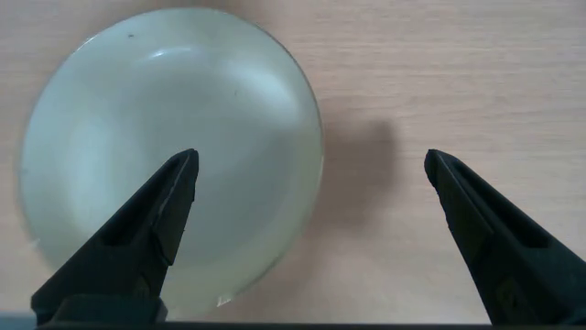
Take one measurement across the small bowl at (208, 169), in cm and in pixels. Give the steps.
True span ≈ 16.3 cm
Edge pixels: (39, 97), (309, 213)
Apparent span = √((309 − 39)² + (213 − 97)²) = 294 px
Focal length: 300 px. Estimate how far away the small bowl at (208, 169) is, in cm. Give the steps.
Depth = focal length × true span / apparent span = 300 × 16.3 / 294 = 16.6 cm
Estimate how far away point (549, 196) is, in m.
0.15
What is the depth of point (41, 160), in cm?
16.5
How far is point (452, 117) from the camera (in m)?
0.17
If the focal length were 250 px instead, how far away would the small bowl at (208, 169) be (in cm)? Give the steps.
Depth = focal length × true span / apparent span = 250 × 16.3 / 294 = 13.9 cm
